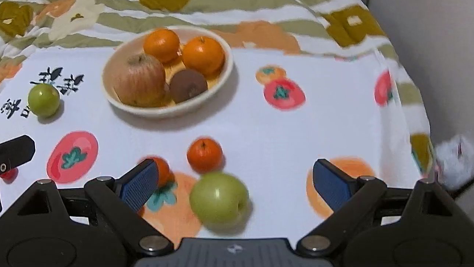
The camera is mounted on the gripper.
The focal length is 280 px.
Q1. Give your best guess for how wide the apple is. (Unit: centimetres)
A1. 5.1

